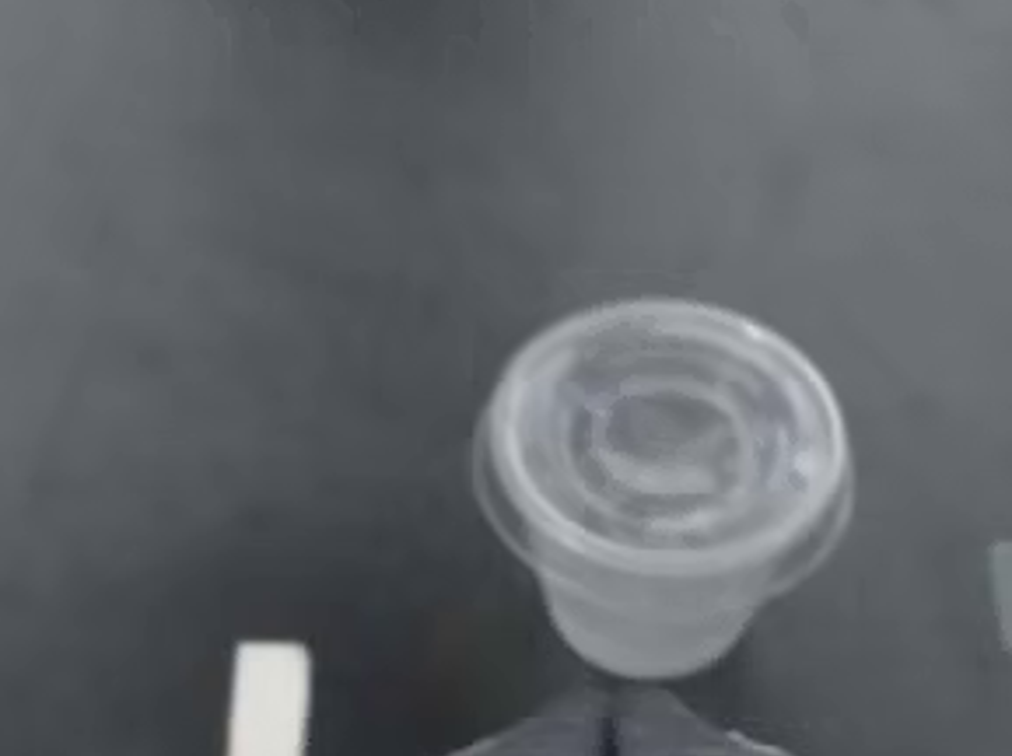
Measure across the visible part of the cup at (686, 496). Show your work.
Physical size ≈ 4.2 cm
Opposite edges: (575, 316), (757, 611)
Apparent size = √((757 − 575)² + (611 − 316)²) = 347 px
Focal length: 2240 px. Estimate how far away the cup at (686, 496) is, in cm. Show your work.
Distance = focal length × physical size / apparent size = 2240 × 4.2 / 347 = 27.1 cm
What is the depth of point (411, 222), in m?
0.327
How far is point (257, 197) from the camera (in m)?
0.328
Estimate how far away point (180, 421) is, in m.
0.303
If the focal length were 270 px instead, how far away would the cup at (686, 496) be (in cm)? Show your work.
Distance = focal length × physical size / apparent size = 270 × 4.2 / 347 = 3.3 cm
